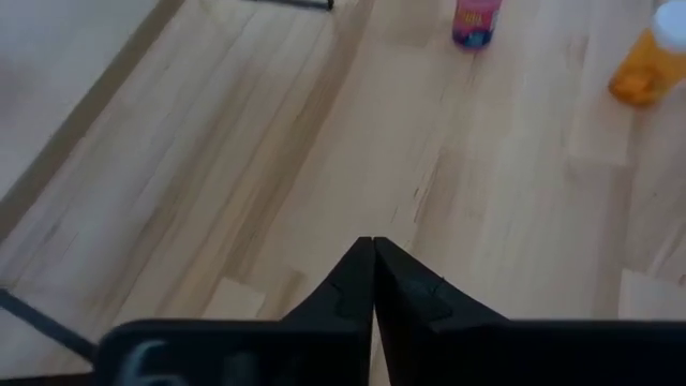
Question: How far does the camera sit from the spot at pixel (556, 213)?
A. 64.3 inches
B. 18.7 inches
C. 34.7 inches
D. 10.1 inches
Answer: D

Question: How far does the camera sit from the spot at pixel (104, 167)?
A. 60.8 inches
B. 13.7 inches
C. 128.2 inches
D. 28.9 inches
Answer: B

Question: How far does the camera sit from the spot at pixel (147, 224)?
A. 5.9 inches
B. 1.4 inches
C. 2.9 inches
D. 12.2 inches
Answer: D

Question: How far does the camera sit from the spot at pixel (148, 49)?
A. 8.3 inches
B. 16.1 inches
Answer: B

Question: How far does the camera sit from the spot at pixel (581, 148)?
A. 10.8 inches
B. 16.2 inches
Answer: A

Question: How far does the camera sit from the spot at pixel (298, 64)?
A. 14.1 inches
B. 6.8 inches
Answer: A

